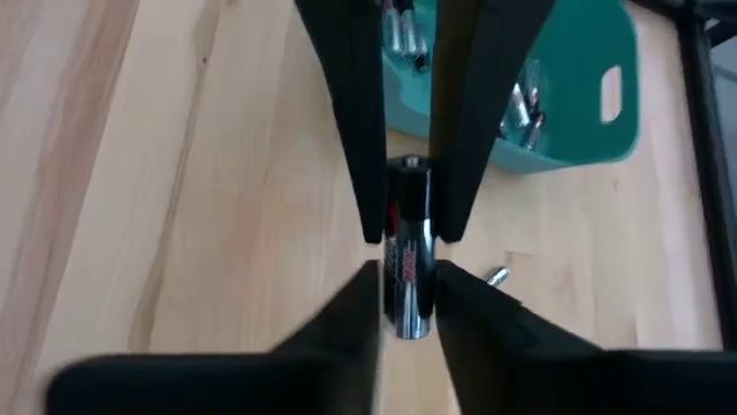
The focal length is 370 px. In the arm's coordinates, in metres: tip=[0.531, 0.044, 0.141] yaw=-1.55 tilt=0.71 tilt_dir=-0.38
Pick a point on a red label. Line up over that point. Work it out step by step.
Red label: at (410, 249)
Going straight down, the gripper lands at: (407, 273)
Gap right in the image ≈ -0.007 m
Gap up in the image ≈ 0.003 m
Image right, in the arm's axes = (cos(yaw), sin(yaw)) = (cos(-1.55), sin(-1.55)) = (0.021, -1.000)
Image up, in the arm's axes = (-sin(yaw), cos(yaw)) = (1.000, 0.021)
Move = gap right × image right + gap up × image up = -0.007 × (0.021, -1.000) + 0.003 × (1.000, 0.021) = (0.003, 0.007) m
Target = tip + move = (0.531, 0.044) + (0.003, 0.007) = (0.534, 0.051) m
Length of the move = √(0.003² + 0.007²) = 0.008 m
Lined up before the move (within 0.02 m)? 0.008 < 0.02, so yes
